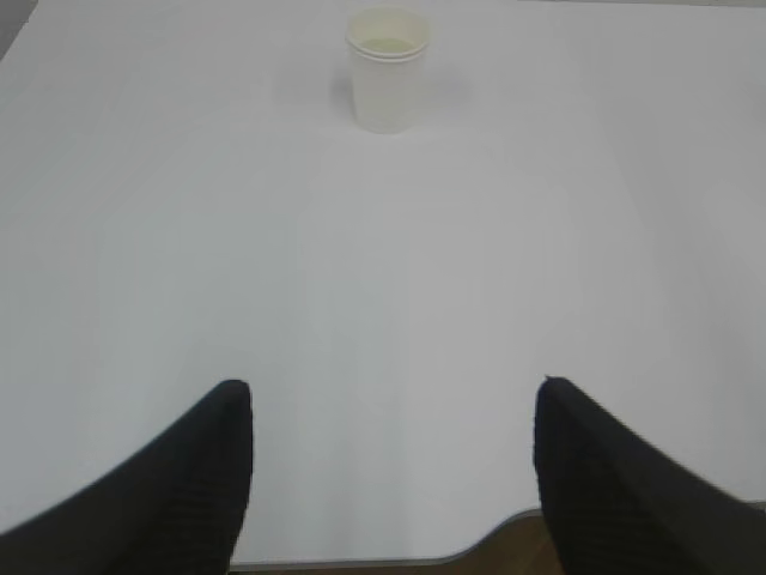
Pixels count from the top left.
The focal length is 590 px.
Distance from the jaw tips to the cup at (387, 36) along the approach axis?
About 430 mm.
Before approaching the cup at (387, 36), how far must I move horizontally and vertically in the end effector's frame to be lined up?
Left by 2 mm, up by 76 mm.
